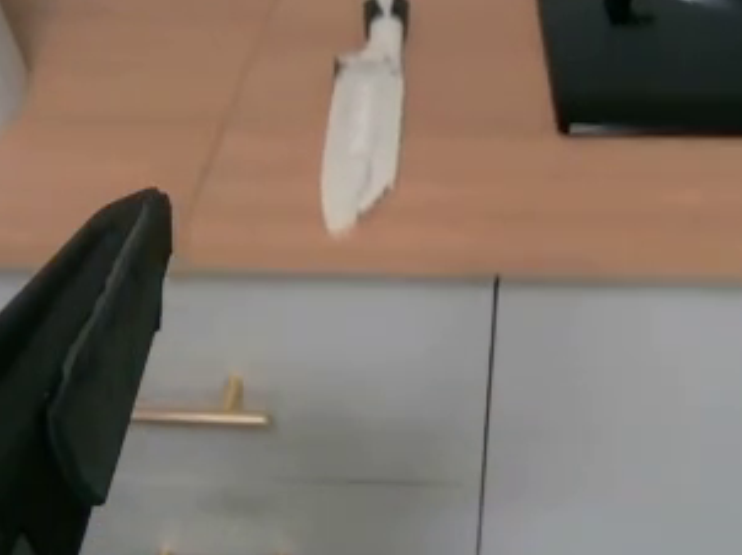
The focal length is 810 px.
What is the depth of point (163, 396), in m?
0.506
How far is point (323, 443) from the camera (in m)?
0.555
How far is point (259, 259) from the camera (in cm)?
39.0
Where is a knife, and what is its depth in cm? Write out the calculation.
Position in the image: (364, 141)
Edges: (331, 98), (402, 107)
Span in the image = sqrt((402 - 331)^2 + (107 - 98)^2) = 72 px
Actual span ≈ 4.0 cm
Distance = focal length * actual span / span in the image = 810 * 4.0 / 72 = 45.0 cm
